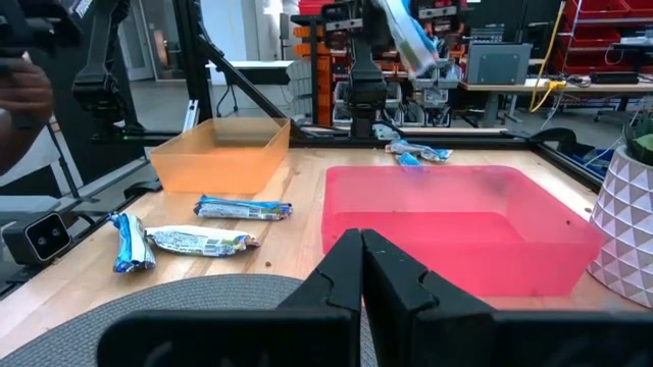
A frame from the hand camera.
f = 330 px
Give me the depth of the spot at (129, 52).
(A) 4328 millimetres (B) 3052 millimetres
A
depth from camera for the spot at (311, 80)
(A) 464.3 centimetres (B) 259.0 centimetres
B
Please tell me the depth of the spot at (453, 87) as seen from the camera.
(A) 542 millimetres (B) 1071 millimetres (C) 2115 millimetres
C
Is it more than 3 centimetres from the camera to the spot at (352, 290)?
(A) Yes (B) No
A
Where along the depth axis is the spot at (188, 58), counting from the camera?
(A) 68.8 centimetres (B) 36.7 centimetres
A
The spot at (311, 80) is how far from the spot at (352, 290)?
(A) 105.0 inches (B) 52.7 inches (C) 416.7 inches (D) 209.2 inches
A
